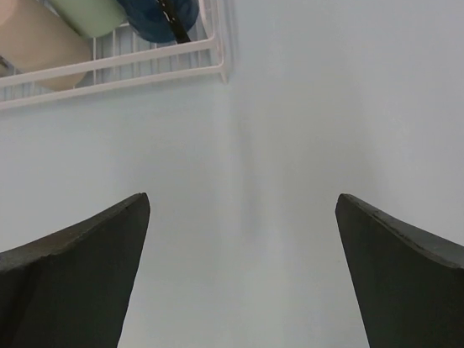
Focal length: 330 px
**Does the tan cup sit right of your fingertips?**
No

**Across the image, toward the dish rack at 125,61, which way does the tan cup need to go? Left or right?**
Right

